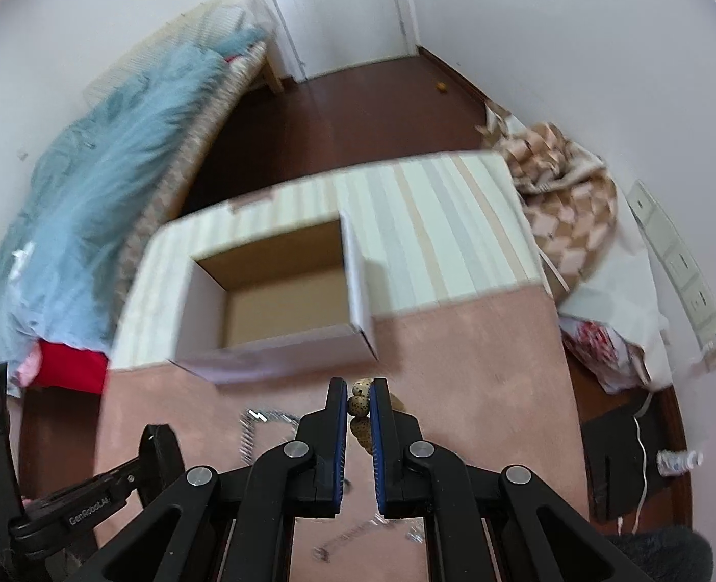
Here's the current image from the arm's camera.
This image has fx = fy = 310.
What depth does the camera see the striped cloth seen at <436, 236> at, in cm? Roughly 34 centimetres from the viewpoint.
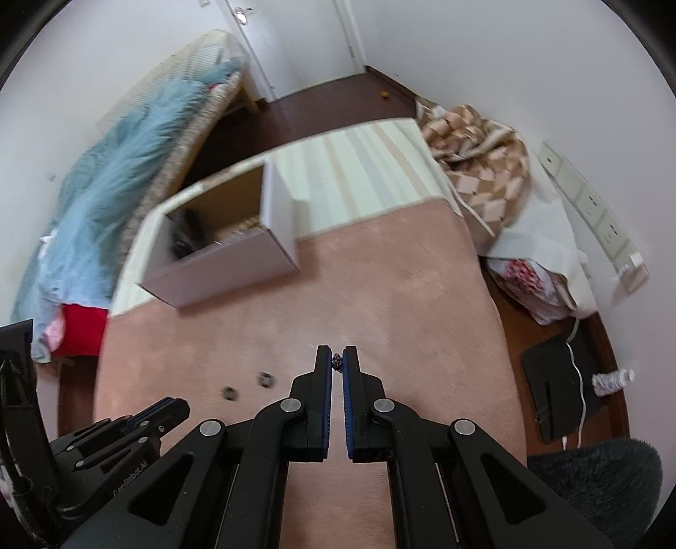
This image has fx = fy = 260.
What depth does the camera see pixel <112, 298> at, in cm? Roughly 42 centimetres from the viewpoint.
